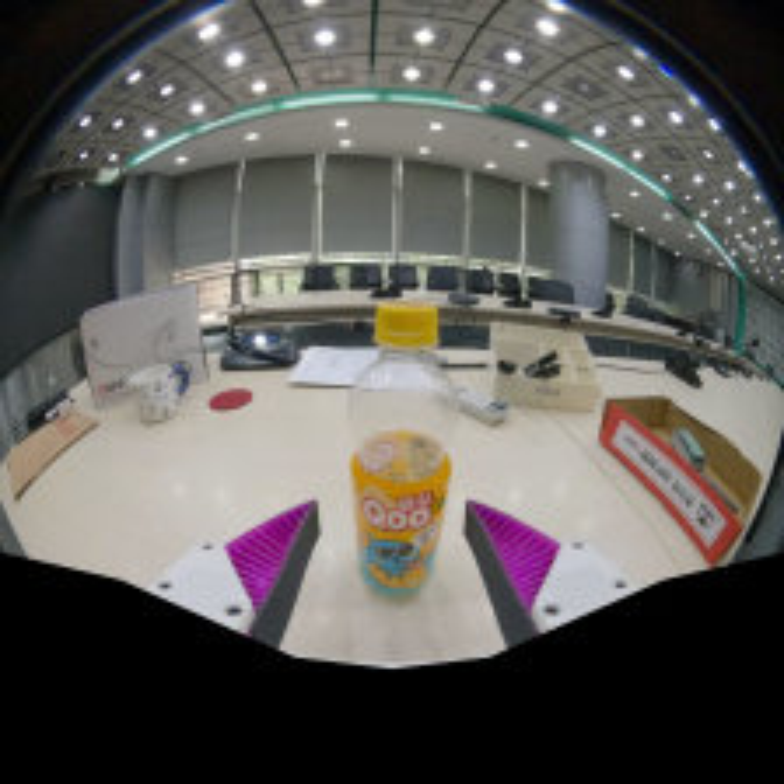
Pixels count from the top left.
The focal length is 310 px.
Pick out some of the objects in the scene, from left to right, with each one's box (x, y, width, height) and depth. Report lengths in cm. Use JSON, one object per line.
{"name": "white patterned mug", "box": [130, 364, 59, 60], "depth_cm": 41.1}
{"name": "red round coaster", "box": [210, 388, 42, 25], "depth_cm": 51.6}
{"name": "white paper sheet", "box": [287, 346, 91, 42], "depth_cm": 66.2}
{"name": "black office chair", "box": [301, 266, 35, 24], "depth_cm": 459.0}
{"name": "orange juice bottle", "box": [350, 304, 108, 291], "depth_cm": 14.2}
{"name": "black office chair", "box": [350, 266, 32, 24], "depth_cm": 457.6}
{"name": "black office chair", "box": [388, 262, 32, 28], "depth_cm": 496.4}
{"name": "black office chair", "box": [427, 266, 31, 24], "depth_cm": 496.5}
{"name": "black office chair", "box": [466, 270, 28, 24], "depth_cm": 513.3}
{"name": "beige storage box", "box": [490, 322, 112, 91], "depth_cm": 49.0}
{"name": "black office chair", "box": [497, 273, 25, 25], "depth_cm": 568.3}
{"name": "black office chair", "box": [528, 276, 46, 28], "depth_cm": 308.5}
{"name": "black office chair", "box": [623, 294, 28, 28], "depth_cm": 309.9}

